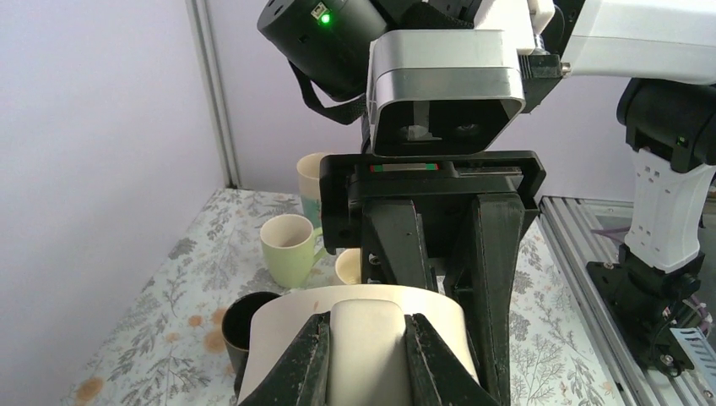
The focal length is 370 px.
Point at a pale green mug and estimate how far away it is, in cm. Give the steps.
Pixel: (290, 234)
Opposite edges: (264, 256), (315, 246)
Size in pixels = √((315 - 264)² + (256 - 246)²) = 52 px
True size ≈ 7.8 cm
Depth = focal length · true size / size in pixels = 370 · 7.8 / 52 = 55.5 cm
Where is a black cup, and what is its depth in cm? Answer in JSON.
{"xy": [240, 336], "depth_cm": 44.4}
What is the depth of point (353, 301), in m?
0.090
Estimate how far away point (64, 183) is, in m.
0.431
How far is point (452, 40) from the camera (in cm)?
10.0
